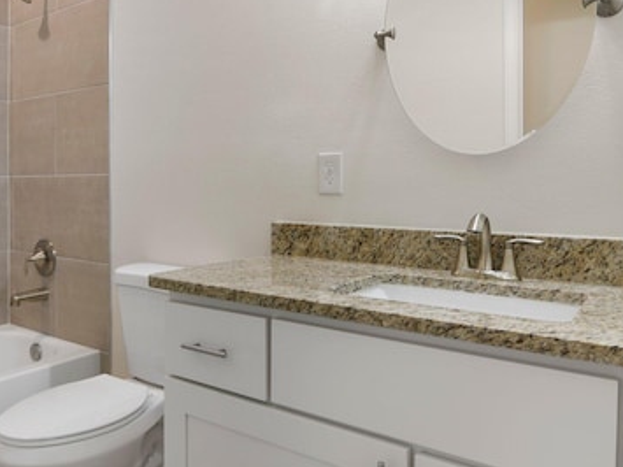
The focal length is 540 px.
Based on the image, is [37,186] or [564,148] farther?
[37,186]

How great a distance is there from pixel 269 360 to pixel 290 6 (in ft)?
3.48

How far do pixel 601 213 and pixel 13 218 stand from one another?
2.35 metres

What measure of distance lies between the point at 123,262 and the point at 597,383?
1.68m

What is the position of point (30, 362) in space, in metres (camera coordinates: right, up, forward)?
(-1.24, -0.57, 2.28)

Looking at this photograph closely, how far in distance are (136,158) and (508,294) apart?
1.38 meters

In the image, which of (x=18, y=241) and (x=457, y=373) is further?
(x=18, y=241)

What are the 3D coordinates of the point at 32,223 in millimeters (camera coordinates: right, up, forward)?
(-1292, 42, 2341)

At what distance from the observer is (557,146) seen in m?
1.30

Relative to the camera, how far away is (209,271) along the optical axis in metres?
1.30

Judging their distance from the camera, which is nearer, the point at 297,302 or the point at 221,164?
the point at 297,302

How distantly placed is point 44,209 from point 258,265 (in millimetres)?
1380

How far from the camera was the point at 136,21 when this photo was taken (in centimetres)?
193

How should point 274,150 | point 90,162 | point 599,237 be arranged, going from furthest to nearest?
point 90,162 > point 274,150 > point 599,237

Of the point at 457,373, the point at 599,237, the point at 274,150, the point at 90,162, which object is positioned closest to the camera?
the point at 457,373

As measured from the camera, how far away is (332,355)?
3.35ft

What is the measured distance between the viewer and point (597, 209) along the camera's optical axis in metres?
1.27

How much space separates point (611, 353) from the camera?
78 centimetres

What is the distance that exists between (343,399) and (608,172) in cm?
76

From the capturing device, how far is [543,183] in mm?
1318

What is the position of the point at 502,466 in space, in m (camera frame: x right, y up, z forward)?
(0.27, -0.34, 0.89)

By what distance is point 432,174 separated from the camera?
143 cm

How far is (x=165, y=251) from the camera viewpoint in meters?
1.94
